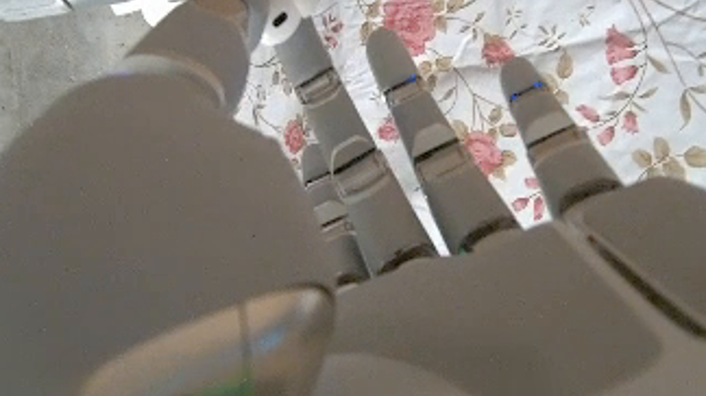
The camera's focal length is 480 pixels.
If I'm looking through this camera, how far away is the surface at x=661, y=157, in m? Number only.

0.501

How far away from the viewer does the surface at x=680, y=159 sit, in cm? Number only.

49.2

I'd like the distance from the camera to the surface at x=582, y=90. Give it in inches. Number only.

20.7

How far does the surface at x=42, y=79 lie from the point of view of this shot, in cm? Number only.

78.8

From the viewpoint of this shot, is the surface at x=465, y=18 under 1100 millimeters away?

yes

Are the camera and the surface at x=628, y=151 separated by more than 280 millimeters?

yes

